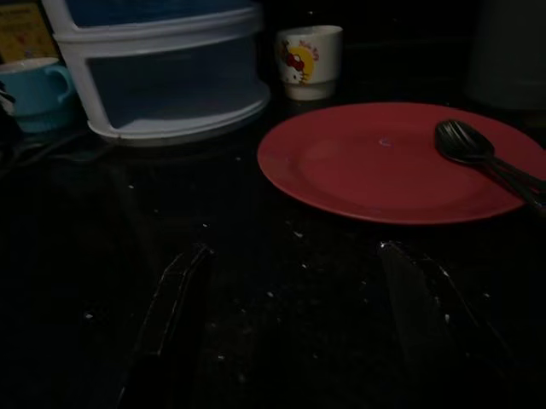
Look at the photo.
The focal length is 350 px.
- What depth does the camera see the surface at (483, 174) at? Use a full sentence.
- The scene depth at the surface at (483, 174) is 27.1 cm.
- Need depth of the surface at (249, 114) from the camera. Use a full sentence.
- The distance between the lens and the surface at (249, 114) is 40.7 cm.
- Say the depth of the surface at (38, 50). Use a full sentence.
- From the lens, the surface at (38, 50) is about 46.9 cm away.
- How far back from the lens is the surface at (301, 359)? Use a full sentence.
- The z-distance from the camera to the surface at (301, 359) is 16.1 cm.
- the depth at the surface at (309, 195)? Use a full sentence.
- The camera's distance to the surface at (309, 195) comes out to 25.1 cm.
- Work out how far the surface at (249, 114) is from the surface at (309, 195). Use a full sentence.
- The direct distance between the surface at (249, 114) and the surface at (309, 195) works out to 19.2 cm.
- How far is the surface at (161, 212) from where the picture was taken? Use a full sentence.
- From the lens, the surface at (161, 212) is about 27.4 cm away.
